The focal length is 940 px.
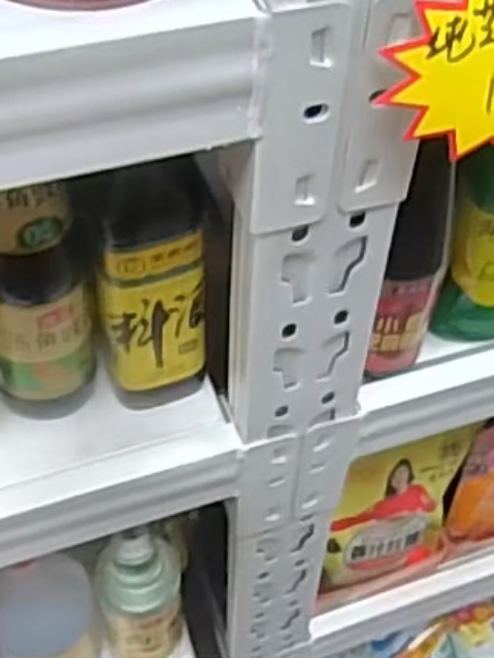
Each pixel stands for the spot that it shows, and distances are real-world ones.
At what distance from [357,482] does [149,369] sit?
283 mm

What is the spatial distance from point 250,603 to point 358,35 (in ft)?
1.750

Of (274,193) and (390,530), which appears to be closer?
(274,193)

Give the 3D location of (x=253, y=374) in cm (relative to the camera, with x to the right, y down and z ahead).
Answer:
(0.3, 2.5, 52.1)

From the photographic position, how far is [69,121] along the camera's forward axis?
1.176 feet

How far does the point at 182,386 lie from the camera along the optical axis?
60.5 centimetres

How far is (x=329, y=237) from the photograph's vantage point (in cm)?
45.4

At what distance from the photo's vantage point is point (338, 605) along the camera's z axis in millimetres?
898

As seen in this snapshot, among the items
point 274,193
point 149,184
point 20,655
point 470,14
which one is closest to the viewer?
point 470,14

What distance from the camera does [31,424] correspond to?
600mm

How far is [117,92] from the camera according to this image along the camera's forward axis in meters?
0.352

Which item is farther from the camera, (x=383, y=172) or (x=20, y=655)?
(x=20, y=655)

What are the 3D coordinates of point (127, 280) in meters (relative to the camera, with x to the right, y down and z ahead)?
(-0.062, -0.026, 0.493)

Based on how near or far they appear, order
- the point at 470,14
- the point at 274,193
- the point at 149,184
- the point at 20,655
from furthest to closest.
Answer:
the point at 20,655 > the point at 149,184 > the point at 274,193 > the point at 470,14

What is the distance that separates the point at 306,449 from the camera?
60.4 cm

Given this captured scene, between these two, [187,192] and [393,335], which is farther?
[393,335]

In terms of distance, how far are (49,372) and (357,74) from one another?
0.267 metres

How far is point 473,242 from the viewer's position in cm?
57.0

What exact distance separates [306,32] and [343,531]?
1.797ft

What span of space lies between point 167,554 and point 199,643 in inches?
5.78

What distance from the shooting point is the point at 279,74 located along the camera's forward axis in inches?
14.22

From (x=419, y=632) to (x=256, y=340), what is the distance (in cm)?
86.3

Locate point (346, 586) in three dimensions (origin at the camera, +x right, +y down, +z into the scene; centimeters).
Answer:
(9.2, 23.6, 87.9)
